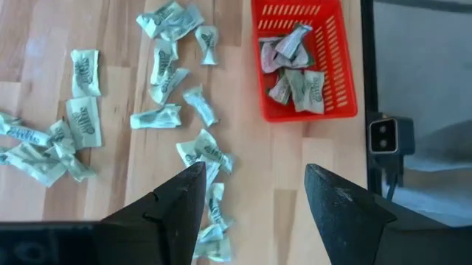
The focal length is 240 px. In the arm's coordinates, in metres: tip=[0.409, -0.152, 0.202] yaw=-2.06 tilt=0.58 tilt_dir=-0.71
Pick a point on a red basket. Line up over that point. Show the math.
Red basket: pixel (277, 14)
Going straight down, the gripper lands at: (223, 183)
Offset right in the picture ~ 0.062 m
Offset up in the picture ~ 0.211 m
Picture right, in the arm's axes = (cos(yaw), sin(yaw)) = (cos(-2.06), sin(-2.06)) = (-0.470, -0.883)
Picture up, in the arm's axes = (-sin(yaw), cos(yaw)) = (0.883, -0.470)
Move = offset right * picture right + offset up * picture up = 0.062 * (-0.470, -0.883) + 0.211 * (0.883, -0.470) = (0.157, -0.154) m
New position = tip + move = (0.409, -0.152) + (0.157, -0.154) = (0.566, -0.306) m
Distance to move = sqrt(0.157**2 + (-0.154)**2) = 0.220 m
Lined up to begin with (within 0.02 m)? 0.220 >= 0.02, so no
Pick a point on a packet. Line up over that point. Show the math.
Packet: pixel (85, 84)
Going straight down, the gripper lands at: (223, 183)
Offset right in the picture ~ -0.172 m
Offset up in the picture ~ 0.118 m
Picture right, in the arm's axes = (cos(yaw), sin(yaw)) = (cos(-2.06), sin(-2.06)) = (-0.470, -0.883)
Picture up, in the arm's axes = (-sin(yaw), cos(yaw)) = (0.883, -0.470)
Move = offset right * picture right + offset up * picture up = -0.172 * (-0.470, -0.883) + 0.118 * (0.883, -0.470) = (0.185, 0.096) m
New position = tip + move = (0.409, -0.152) + (0.185, 0.096) = (0.594, -0.056) m
Distance to move = sqrt(0.185**2 + 0.096**2) = 0.208 m
Lined up to begin with (within 0.02 m)? 0.208 >= 0.02, so no
